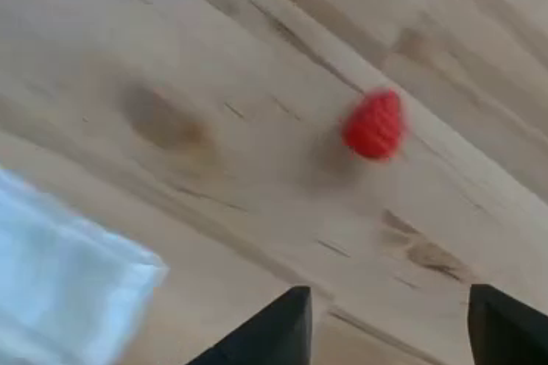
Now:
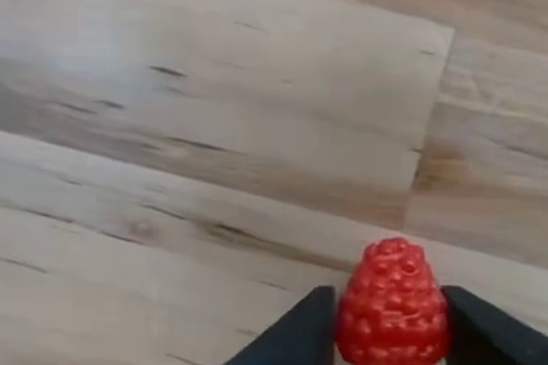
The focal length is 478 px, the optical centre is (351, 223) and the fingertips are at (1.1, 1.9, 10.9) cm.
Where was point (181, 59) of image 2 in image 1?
out of view
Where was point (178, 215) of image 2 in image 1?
[259, 8]
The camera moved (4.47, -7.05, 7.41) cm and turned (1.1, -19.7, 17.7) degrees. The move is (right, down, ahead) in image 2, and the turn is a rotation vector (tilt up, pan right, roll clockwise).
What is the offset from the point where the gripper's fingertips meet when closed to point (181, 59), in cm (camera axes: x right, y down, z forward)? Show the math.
Same point in image 1: out of view, so can't triangulate
Estimated depth ~ 10.2 cm
Right of the camera = (x - centre x) * depth / focal length = (181 - 351) * 10.2 / 478 = -3.6 cm
Down from the camera = (y - centre y) * depth / focal length = (59 - 223) * 10.2 / 478 = -3.5 cm
Offset = (right, down, depth) - fingertips = (-3.6, -3.5, 10.2) - (1.1, 1.9, 10.9) = (-4.7, -5.4, -0.7) cm
Between the fingers? no
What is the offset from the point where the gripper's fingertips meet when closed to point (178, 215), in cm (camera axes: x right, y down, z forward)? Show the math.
Same point in image 1: (259, 8)
Lens distortion: small
Without the rotation = (259, 8) rotated by (-1.1, 19.7, -17.7) degrees = (365, 37)
Disparity in x = 365 - 178 = 187 px
Pixels from centre = 365 - 351 = 14 px
Depth = (focal length * move right - pixels from centre * move ahead) / disparity = (478 * 4.47 - 14 * 7.41) / 187 = (2136.66 - 103.74) / 187 = 2032.92 / 187 = 10.9 cm
Right of the camera = (x - centre x) * depth / focal length = (178 - 351) * 10.9 / 478 = -3.9 cm
Down from the camera = (y - centre y) * depth / focal length = (215 - 223) * 10.9 / 478 = -0.2 cm
Offset = (right, down, depth) - fingertips = (-3.9, -0.2, 10.9) - (1.1, 1.9, 10.9) = (-5.0, -2.1, 0.0) cm
Between the fingers? no
